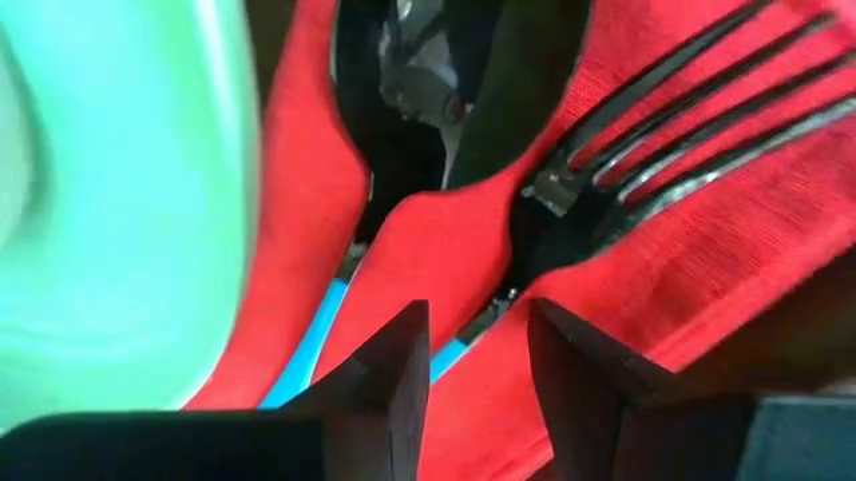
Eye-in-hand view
If the image were flipped so that left becomes right, which side of the spoon at column 400, row 80 would the fork at column 629, row 147 be on, left or right? left
If the spoon at column 400, row 80 had been mistakenly moved to exactly where the fork at column 629, row 147 is, which way would it need to go back in the image, right or left? left
